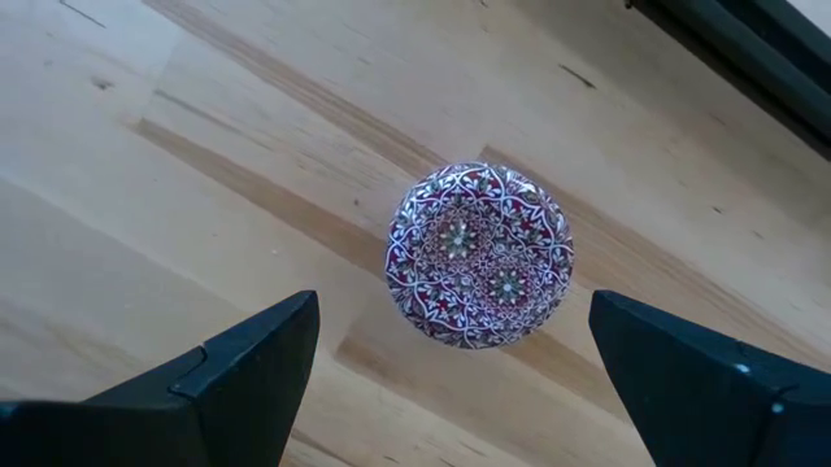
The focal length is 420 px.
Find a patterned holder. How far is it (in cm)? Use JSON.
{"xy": [479, 253], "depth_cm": 13.5}
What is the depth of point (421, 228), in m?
0.132
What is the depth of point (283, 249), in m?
0.174
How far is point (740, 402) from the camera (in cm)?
6.3
